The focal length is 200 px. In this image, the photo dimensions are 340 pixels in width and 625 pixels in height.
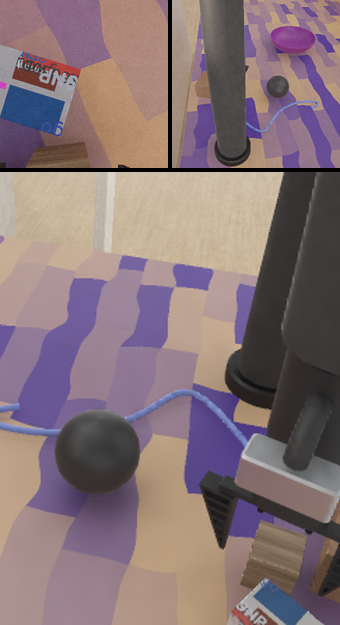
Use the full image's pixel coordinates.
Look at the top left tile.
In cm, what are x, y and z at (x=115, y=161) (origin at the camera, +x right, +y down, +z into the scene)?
(2.3, 5.9, 15.5)

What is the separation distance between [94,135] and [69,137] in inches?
0.76

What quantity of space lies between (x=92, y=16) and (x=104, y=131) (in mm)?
88

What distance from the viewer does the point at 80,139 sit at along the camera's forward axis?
154 millimetres

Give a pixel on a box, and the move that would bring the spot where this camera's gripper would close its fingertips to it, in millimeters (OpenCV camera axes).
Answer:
(10, 84), offset (-25, -55, -27)

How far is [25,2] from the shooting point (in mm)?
152

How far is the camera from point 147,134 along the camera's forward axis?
0.157 m

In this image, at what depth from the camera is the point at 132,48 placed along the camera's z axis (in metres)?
0.157

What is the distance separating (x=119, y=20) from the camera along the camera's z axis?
15.6 cm

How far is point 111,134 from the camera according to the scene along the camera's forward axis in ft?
0.510

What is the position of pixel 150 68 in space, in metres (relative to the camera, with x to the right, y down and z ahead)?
(0.050, -0.012, 0.158)

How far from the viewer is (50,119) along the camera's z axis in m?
0.109

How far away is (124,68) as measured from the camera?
0.513ft

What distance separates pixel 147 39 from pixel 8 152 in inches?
5.37
